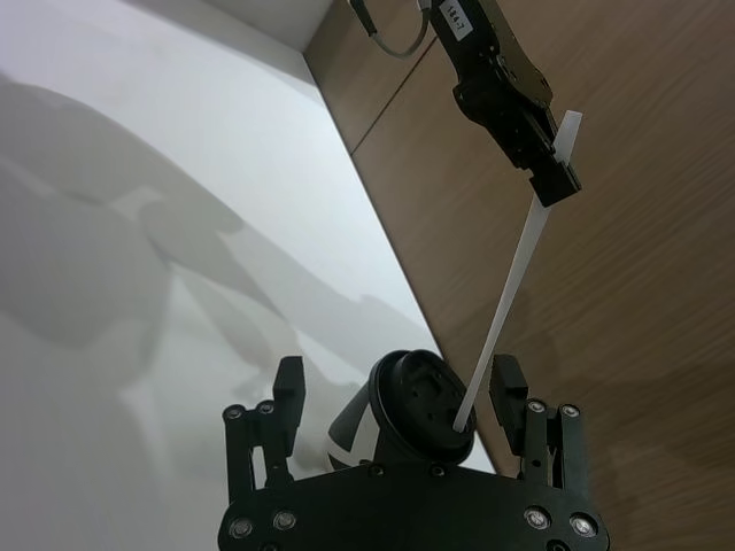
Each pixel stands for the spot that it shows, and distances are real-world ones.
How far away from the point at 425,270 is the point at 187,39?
46.3cm

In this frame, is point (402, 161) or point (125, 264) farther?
point (402, 161)

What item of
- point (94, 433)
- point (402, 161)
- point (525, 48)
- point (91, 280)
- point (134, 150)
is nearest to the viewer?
point (94, 433)

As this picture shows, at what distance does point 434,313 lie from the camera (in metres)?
0.560

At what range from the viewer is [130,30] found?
1.819 ft

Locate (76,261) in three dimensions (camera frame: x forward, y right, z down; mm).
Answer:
(336, -220, -11)

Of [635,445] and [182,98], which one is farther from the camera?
[182,98]

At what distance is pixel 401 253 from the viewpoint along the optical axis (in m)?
0.623

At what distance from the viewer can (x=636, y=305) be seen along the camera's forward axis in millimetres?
380

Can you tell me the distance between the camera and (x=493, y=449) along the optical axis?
46.8 centimetres

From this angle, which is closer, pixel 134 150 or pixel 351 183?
pixel 134 150

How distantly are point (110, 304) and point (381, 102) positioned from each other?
1.668 feet

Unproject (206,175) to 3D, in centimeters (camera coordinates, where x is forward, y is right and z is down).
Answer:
(47.9, -17.4, -10.7)

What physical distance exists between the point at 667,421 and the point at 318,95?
69.8 cm

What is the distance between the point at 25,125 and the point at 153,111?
5.17 inches

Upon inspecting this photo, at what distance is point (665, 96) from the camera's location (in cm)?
38.1

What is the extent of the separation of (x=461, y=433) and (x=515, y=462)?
18.6 centimetres

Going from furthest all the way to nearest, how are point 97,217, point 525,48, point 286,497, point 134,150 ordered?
point 525,48 → point 134,150 → point 97,217 → point 286,497

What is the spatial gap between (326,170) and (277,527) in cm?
58.2

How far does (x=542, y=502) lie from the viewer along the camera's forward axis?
11.2 centimetres

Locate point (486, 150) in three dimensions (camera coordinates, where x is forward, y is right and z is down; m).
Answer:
(0.529, 0.137, -0.147)

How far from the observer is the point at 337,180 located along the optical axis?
0.653m

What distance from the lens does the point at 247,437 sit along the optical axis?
14.0cm
